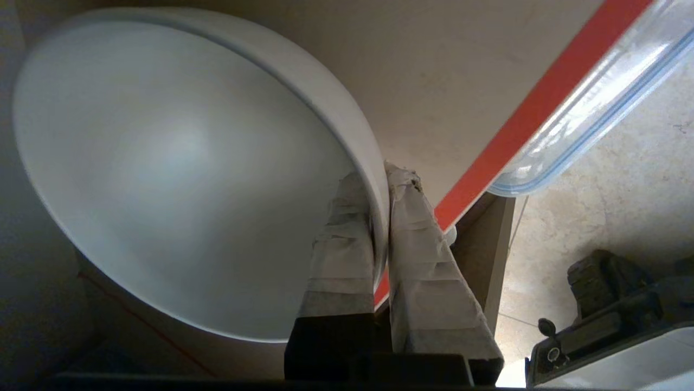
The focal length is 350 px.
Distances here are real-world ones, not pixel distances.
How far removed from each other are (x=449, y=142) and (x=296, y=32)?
0.067m

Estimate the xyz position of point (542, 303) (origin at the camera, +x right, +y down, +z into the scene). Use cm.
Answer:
(41.0, 22.2, 73.7)

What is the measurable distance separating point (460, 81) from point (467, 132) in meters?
0.018

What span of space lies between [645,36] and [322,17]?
0.254 m

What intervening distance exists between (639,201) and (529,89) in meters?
0.607

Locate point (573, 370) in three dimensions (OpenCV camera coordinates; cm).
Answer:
(31.5, 24.0, 48.7)

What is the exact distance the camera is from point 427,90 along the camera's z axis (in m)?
0.118

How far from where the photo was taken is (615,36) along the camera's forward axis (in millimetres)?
92

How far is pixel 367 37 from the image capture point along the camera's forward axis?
115 millimetres

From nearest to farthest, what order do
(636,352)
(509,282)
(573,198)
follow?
(636,352), (573,198), (509,282)

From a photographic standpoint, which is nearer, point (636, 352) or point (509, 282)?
point (636, 352)

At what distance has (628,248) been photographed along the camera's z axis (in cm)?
59.6

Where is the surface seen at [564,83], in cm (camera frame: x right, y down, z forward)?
(6.3, -3.4, 10.2)

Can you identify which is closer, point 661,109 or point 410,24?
point 410,24

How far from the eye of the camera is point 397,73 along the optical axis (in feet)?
0.387

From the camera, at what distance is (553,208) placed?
0.625m

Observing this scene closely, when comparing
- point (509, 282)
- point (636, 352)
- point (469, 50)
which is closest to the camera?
point (469, 50)

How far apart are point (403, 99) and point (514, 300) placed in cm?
77.4

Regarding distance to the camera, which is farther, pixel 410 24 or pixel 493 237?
pixel 493 237

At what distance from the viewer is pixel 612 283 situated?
546mm

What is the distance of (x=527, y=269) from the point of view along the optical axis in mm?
710

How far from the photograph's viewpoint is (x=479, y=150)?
0.124 meters

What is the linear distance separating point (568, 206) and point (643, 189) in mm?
106
